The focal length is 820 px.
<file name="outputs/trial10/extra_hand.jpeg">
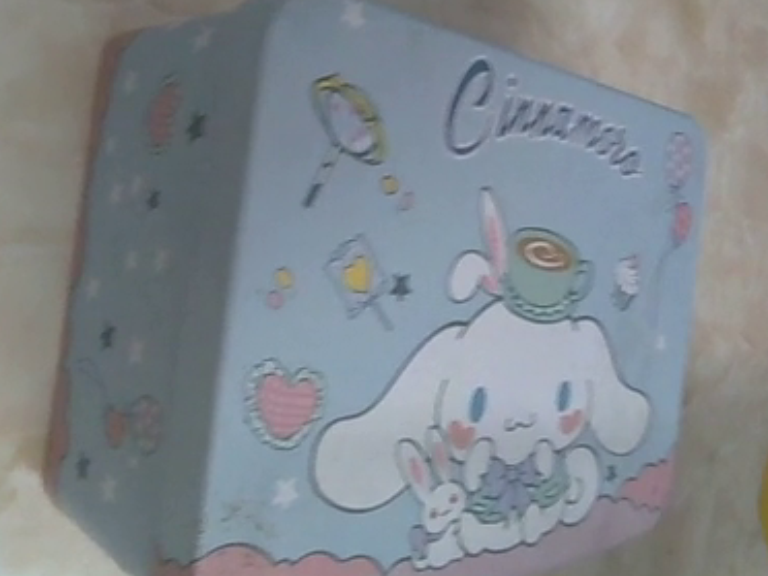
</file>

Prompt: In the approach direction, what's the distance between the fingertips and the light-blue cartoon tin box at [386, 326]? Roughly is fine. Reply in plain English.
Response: Counting only the direction the gripper points, the light-blue cartoon tin box at [386, 326] is ahead of the jaw tips by 0.07 metres.

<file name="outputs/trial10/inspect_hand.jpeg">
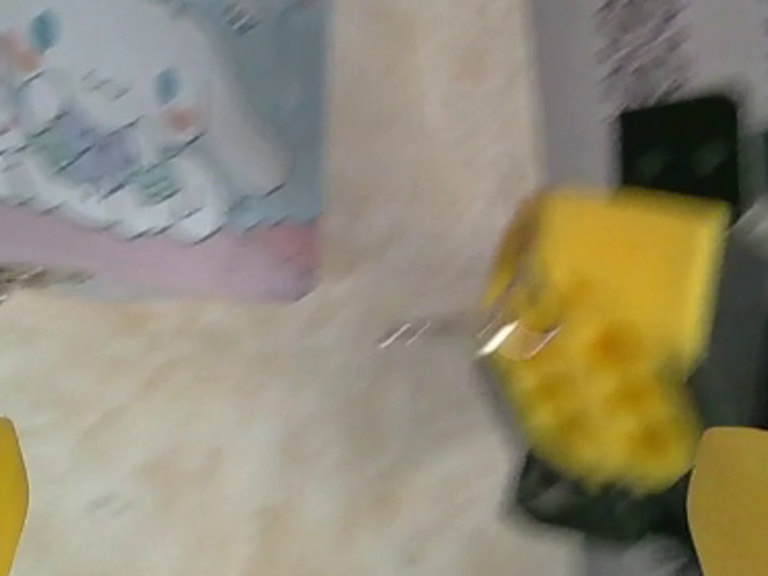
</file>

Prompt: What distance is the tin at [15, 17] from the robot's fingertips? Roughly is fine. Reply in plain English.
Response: The separation between the fingertips and the tin at [15, 17] measures 0.11 metres.

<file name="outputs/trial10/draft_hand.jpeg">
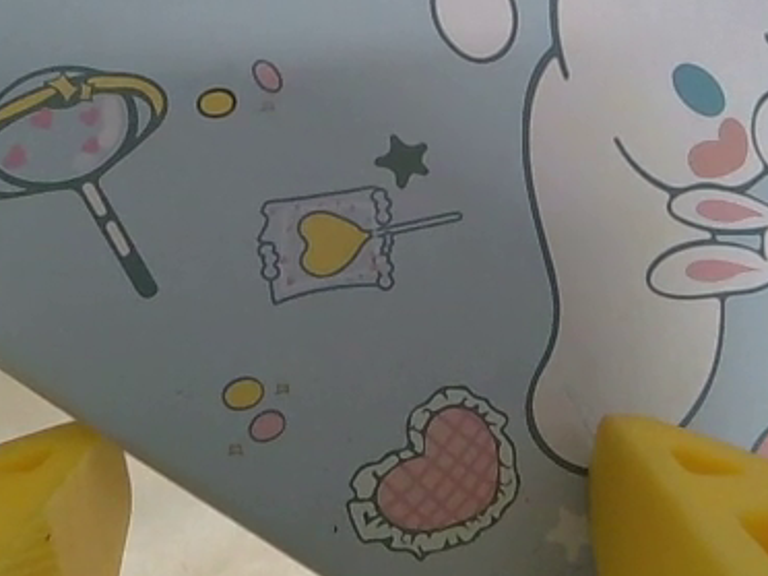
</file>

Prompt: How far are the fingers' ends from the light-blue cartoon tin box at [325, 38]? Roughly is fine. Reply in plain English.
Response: The light-blue cartoon tin box at [325, 38] lies roughly 0.05 metres from the fingertips.

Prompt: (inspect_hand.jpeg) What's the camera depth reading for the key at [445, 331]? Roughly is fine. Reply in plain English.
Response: From where the picture was taken, the key at [445, 331] is about 0.47 metres away.

